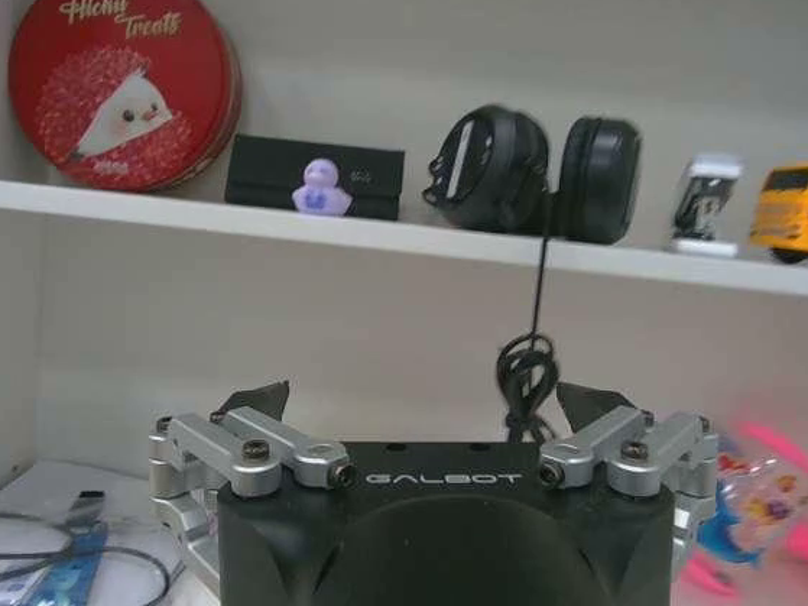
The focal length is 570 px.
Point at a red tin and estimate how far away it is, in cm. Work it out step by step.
Pixel: (122, 77)
Edge pixels: (45, 158), (201, 3)
Size in the image = sqrt((201 - 45)^2 + (158 - 3)^2) = 220 px
Physical size ≈ 21.4 cm
Distance = focal length * physical size / size in the image = 570 * 21.4 / 220 = 55.4 cm
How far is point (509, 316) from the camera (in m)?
0.63
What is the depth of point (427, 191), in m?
0.51
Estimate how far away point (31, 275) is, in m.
0.62
